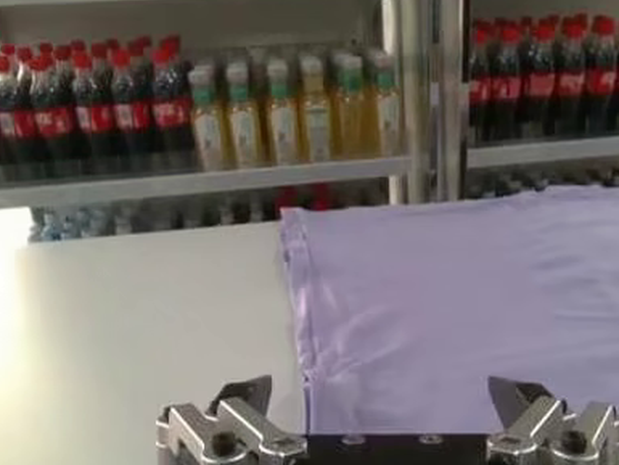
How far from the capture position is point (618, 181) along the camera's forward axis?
4.249 feet

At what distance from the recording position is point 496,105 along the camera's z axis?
1.097 m

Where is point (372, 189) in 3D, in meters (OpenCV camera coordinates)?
(0.162, -0.109, 1.348)

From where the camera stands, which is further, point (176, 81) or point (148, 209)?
point (148, 209)

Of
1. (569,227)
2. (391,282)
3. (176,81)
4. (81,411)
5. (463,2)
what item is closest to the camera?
(81,411)

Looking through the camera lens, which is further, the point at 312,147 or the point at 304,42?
the point at 304,42

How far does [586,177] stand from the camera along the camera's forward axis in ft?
4.397

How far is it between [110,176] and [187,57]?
401 millimetres

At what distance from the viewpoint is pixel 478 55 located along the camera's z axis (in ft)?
3.485

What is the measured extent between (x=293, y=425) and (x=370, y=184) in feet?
3.625

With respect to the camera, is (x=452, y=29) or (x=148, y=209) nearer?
(x=452, y=29)

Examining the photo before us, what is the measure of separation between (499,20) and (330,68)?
18.81 inches

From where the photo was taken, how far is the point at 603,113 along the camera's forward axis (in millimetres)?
1115

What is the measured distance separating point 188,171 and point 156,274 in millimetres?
641

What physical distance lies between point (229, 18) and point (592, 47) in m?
0.839

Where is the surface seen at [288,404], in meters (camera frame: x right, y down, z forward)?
(-0.012, 0.098, 0.300)

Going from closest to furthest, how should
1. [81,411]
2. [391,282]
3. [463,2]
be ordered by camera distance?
[81,411]
[391,282]
[463,2]

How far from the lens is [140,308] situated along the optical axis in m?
0.418

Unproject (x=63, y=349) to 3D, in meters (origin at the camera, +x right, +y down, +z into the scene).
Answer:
(-0.168, 0.081, 0.373)

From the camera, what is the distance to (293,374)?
12.87 inches

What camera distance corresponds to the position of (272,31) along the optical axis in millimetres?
1360

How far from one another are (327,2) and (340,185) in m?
0.457

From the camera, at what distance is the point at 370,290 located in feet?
1.367
